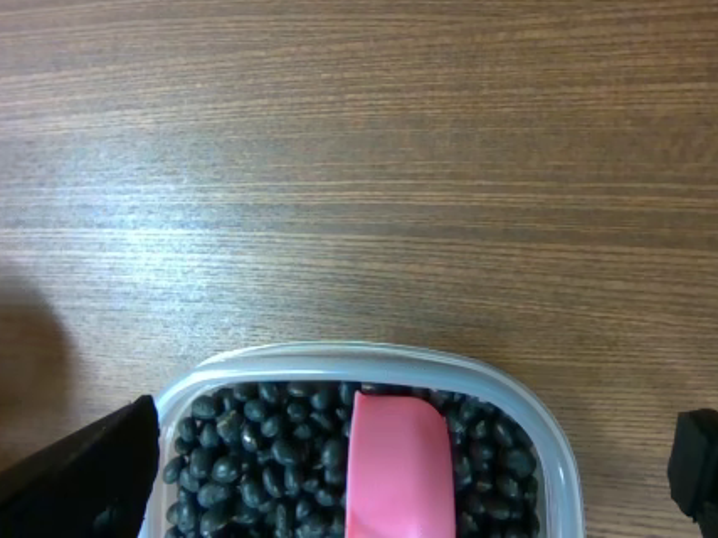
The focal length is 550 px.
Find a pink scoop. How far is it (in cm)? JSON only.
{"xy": [401, 488], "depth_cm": 17.8}
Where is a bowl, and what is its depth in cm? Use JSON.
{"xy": [367, 362], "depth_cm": 18.9}
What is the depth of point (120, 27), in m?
0.31
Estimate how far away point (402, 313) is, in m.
0.26
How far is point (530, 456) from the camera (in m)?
0.20
